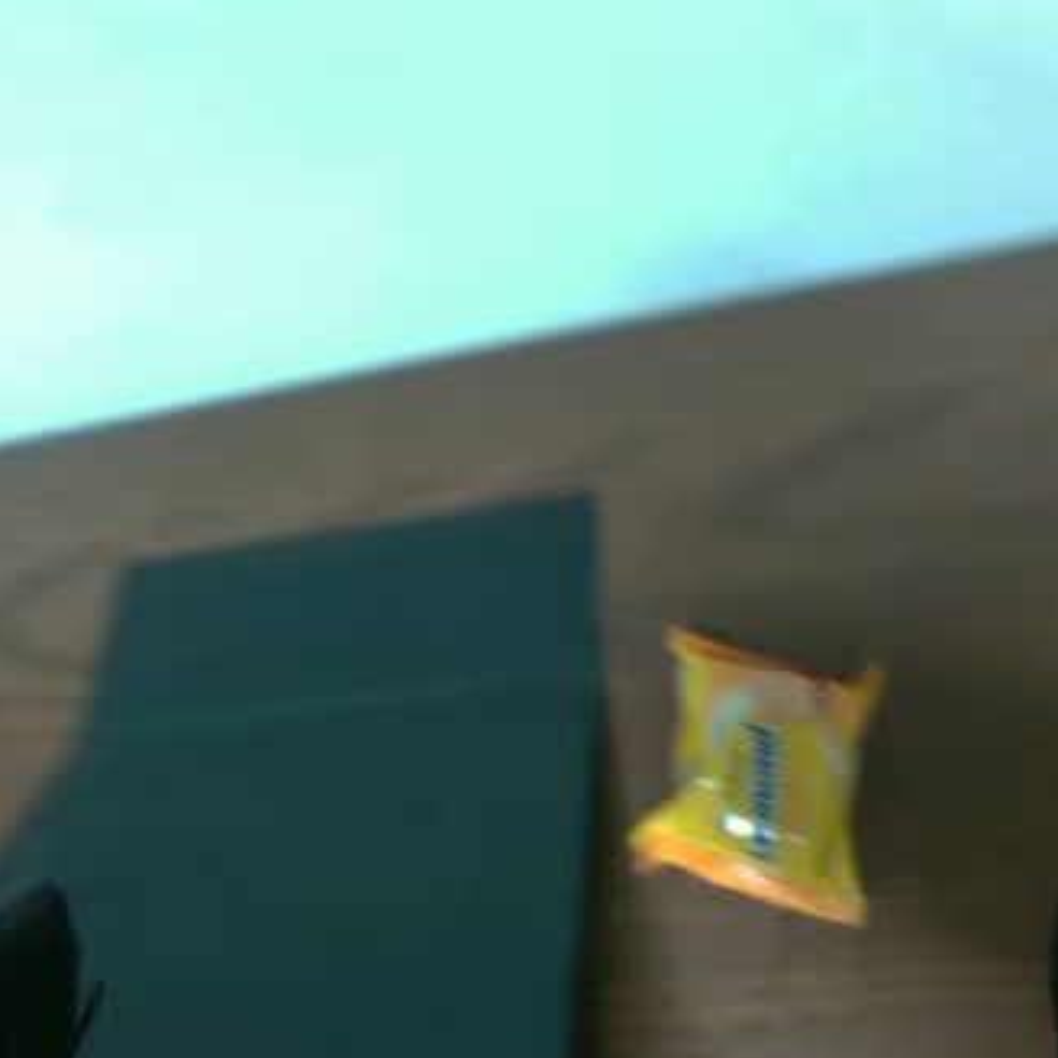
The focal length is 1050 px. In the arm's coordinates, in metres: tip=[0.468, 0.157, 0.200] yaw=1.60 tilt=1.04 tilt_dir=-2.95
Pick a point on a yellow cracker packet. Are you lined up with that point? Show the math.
Yellow cracker packet: at (756, 820)
Going straight down, the gripper lands: below the picture
Gap right in the picture ≈ 0.007 m
Gap up in the picture ≈ 0.080 m
Picture right, in the arm's axes = (cos(yaw), sin(yaw)) = (cos(1.60), sin(1.60)) = (-0.029, 1.000)
Picture up, in the arm's axes = (-sin(yaw), cos(yaw)) = (-1.000, -0.029)
Move = gap right × picture right + gap up × picture up = 0.007 × (-0.029, 1.000) + 0.080 × (-1.000, -0.029) = (-0.080, 0.005) m
Goal = tip + move = (0.468, 0.157) + (-0.080, 0.005) = (0.388, 0.162) m
Length of the move = √((-0.080)² + 0.005²) = 0.080 m
Lined up (within 0.02 m)? 0.080 ≥ 0.02, so no
